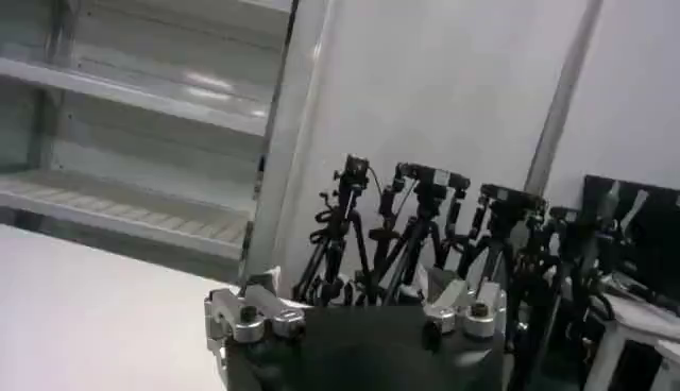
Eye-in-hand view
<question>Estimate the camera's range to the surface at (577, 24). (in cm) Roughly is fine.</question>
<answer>about 147 cm</answer>
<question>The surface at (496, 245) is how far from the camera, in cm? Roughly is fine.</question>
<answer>about 117 cm</answer>
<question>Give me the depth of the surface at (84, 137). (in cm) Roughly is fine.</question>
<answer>about 135 cm</answer>
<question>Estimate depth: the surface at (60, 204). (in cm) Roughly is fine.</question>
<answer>about 103 cm</answer>
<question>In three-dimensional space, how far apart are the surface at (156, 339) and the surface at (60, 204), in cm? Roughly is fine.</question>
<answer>about 84 cm</answer>
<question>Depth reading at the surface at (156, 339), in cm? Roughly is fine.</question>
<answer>about 45 cm</answer>
